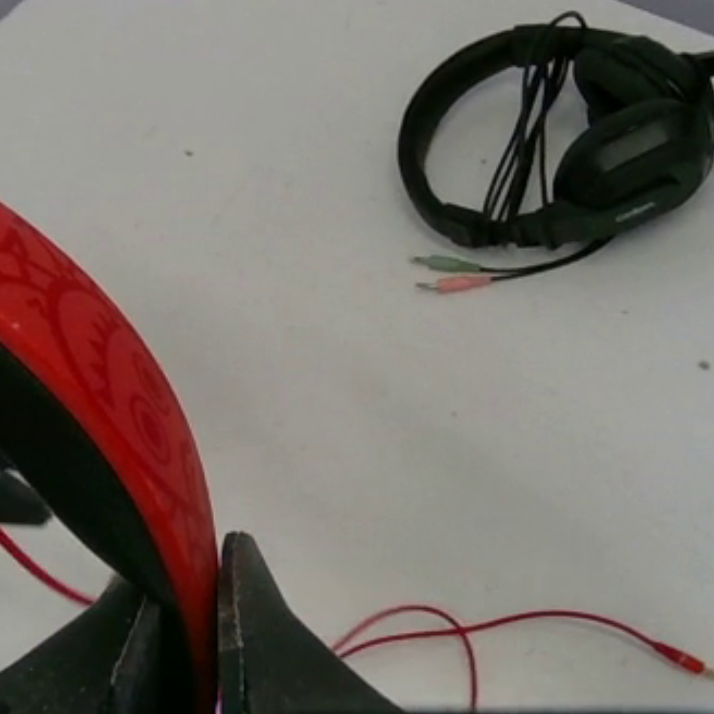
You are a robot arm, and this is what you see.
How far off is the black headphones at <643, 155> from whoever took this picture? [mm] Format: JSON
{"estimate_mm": 480}
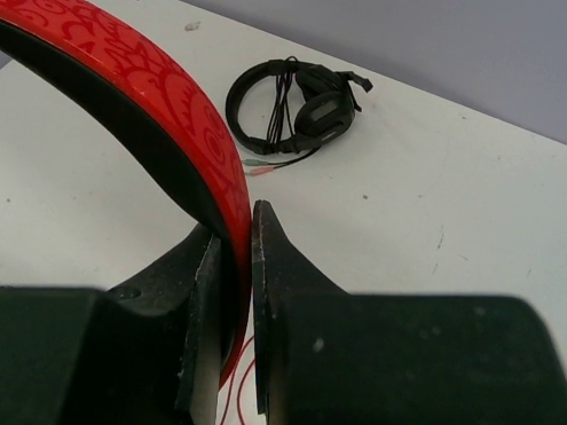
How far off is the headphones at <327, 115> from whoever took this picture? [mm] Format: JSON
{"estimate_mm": 619}
